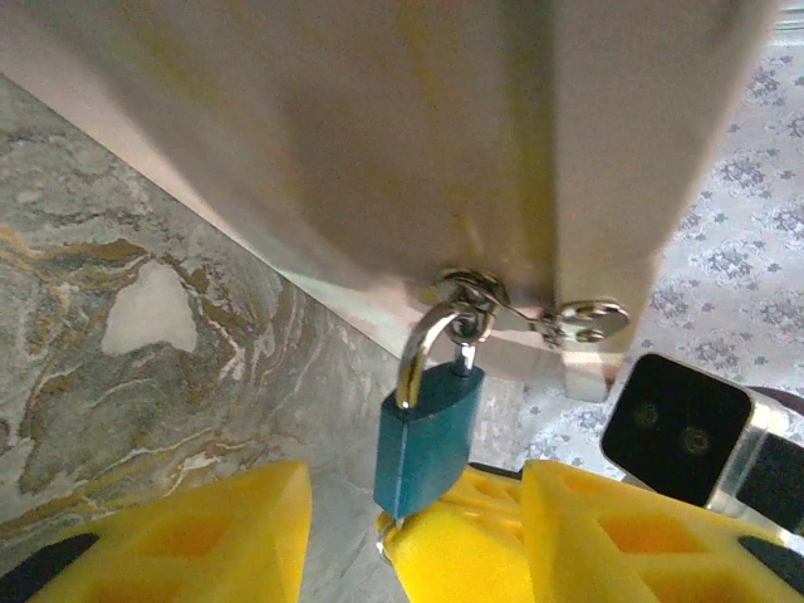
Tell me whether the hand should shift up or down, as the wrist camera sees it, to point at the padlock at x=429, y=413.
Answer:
up
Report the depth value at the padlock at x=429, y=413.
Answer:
91 mm
